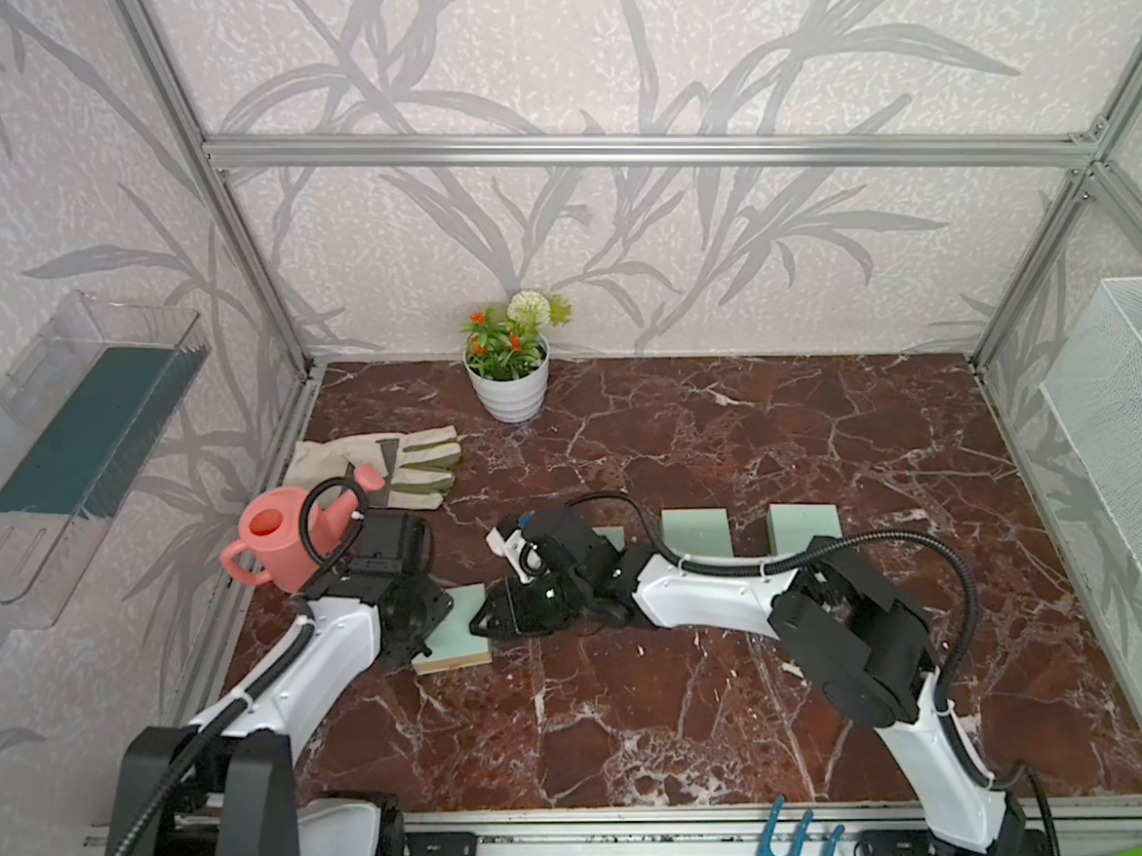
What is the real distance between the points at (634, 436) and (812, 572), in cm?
57.5
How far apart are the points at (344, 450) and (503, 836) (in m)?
0.591
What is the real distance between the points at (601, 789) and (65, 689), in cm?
57.9
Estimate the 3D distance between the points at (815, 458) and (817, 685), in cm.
57.9
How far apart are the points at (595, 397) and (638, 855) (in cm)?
66.2
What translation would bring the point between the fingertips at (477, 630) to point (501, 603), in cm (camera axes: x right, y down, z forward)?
4.1, -5.0, -7.2
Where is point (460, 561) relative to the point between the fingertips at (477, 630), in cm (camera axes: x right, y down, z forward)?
-4.5, -6.2, 11.6
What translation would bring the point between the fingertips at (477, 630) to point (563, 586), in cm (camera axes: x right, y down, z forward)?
11.1, -7.4, -8.8
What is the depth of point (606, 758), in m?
0.829
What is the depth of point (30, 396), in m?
0.705
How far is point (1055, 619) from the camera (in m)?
0.941
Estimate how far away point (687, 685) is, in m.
0.882
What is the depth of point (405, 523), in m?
0.733
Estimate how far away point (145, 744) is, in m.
0.435
